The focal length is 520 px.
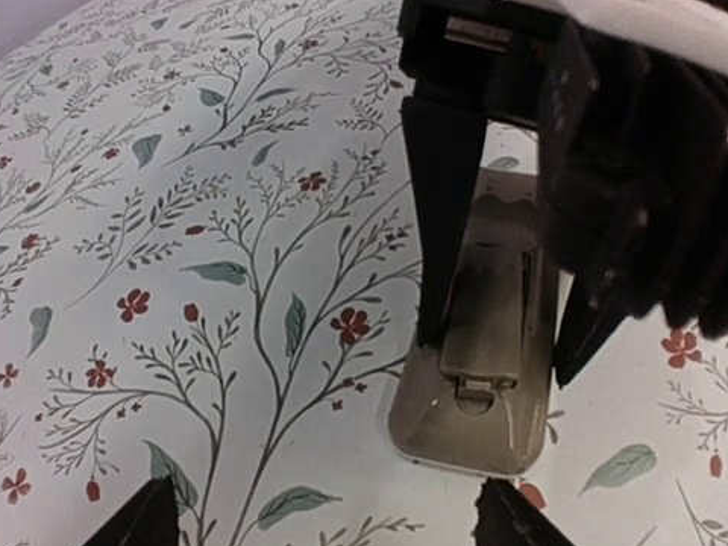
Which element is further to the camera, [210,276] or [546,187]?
[210,276]

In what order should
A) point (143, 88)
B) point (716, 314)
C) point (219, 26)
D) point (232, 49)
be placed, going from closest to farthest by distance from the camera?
1. point (716, 314)
2. point (143, 88)
3. point (232, 49)
4. point (219, 26)

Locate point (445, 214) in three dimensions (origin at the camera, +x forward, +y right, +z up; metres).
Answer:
(0.132, 0.021, 0.015)

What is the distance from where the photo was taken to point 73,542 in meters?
0.14

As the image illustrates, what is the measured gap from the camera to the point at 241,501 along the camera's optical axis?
154mm

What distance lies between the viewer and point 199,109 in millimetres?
309

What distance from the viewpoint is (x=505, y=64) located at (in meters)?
0.11

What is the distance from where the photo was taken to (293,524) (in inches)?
5.88

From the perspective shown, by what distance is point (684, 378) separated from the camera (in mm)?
168

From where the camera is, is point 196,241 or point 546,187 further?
point 196,241

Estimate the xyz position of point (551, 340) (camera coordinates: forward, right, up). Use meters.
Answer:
(0.169, 0.064, -0.023)

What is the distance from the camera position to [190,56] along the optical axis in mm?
367

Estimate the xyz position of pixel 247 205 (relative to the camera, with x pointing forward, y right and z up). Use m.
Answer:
(0.245, -0.056, 0.033)

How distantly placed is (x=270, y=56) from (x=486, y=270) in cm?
25.9

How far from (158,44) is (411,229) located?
12.38 inches

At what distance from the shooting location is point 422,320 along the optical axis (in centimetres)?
15.7

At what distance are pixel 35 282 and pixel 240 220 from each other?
11.0cm

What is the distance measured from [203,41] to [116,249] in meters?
0.24

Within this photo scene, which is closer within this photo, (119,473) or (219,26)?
(119,473)

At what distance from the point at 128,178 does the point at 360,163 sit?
13.2 centimetres

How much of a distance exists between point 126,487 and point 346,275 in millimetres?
120

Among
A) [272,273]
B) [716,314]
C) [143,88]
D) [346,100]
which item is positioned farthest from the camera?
[143,88]

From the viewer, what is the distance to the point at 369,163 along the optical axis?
0.26m
